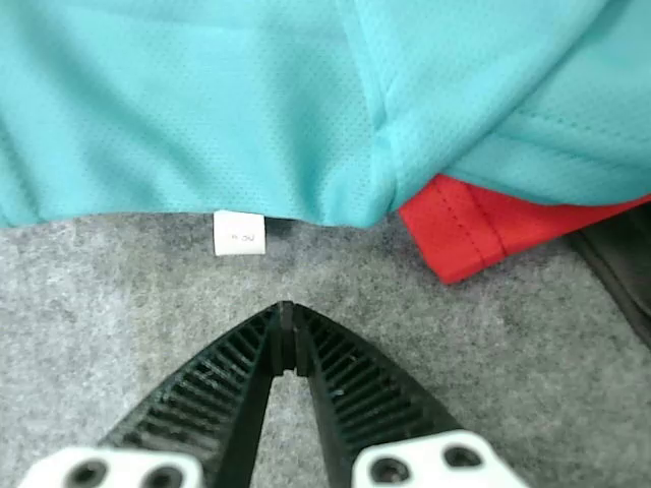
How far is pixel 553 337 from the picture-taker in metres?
0.12

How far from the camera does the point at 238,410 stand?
0.289 ft

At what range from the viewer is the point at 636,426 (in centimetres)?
11.7

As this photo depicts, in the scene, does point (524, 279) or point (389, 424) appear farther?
point (524, 279)

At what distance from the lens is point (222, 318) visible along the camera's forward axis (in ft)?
0.45

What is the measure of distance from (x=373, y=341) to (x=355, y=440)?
2.04 inches

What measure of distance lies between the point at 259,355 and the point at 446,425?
0.04 meters

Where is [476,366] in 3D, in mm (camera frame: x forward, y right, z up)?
(125, 44, -34)

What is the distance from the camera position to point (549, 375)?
4.80 inches

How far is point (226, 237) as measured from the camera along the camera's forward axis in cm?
13.2

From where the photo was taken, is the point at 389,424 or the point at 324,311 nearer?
the point at 389,424

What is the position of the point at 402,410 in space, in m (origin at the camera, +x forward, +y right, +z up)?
(0.086, 0.016, -0.032)

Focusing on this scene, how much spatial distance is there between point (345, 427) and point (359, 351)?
23mm

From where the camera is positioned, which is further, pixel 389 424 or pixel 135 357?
pixel 135 357

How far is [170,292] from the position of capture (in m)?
0.14

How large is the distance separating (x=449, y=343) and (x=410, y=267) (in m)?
0.02

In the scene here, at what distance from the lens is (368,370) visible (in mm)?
97

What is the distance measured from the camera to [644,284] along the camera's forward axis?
114 millimetres

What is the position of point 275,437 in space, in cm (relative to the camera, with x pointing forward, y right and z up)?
(13.4, -1.1, -5.7)

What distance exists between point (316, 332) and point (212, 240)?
48 millimetres

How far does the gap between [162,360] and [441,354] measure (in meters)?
0.08

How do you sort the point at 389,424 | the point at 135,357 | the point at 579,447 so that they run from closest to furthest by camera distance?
the point at 389,424
the point at 579,447
the point at 135,357

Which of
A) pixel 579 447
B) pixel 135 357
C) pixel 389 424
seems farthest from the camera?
pixel 135 357
